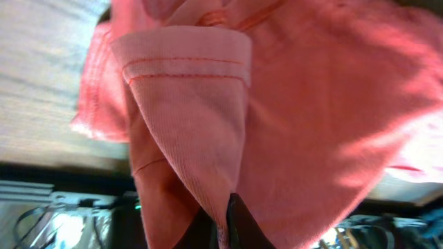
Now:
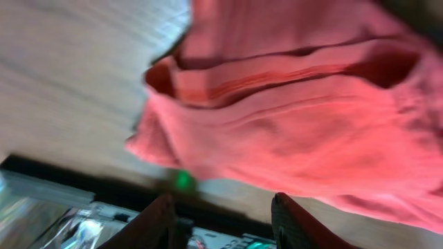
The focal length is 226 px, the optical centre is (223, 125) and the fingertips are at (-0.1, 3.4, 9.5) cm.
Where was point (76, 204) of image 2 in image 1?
[37, 198]
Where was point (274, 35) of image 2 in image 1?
out of view
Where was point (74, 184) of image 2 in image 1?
[26, 178]
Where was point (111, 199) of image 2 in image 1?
[73, 187]
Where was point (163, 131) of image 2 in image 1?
[107, 105]
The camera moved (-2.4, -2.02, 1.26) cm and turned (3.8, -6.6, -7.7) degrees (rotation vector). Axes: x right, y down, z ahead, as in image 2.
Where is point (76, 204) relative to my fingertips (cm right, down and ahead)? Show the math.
Match in image 1: (37, 198)
Lens distortion: small
With the camera's turn undone = (37, 198) rotated by (-3.8, 6.6, 7.7) degrees = (66, 185)
Shift in y = 185 − 204 = -19 px
Pixels from centre = 185 − 125 = 60 px
Depth = (focal length × move down − pixels from centre × move ahead) / shift = (226 × (-2.02) − 60 × 1.26) / (-19) = (-456.52 − 75.6) / (-19) = -532.12 / (-19) = 28.0 cm
Right of the camera ≈ -18.4 cm
Down from the camera ≈ 10.0 cm
Offset = (right, down, depth) − fingertips = (-18.4, 10.0, 28.0) − (-0.1, 3.4, 9.5) = (-18.3, 6.6, 18.5) cm
Would closing now pinch that exact spot? no
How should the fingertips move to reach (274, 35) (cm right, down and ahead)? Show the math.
Match in image 1: out of view, so can't triangulate
Estimated depth ≈ 13.5 cm
Right of the camera = (x − centre x) × depth / focal length = (274 − 223) × 13.5 / 226 = 3.0 cm
Down from the camera = (y − centre y) × depth / focal length = (35 − 125) × 13.5 / 226 = -5.4 cm
Offset = (right, down, depth) − fingertips = (3.0, -5.4, 13.5) − (-0.1, 3.4, 9.5) = (3.1, -8.8, 4.0) cm
Would closing now pinch that exact spot? no
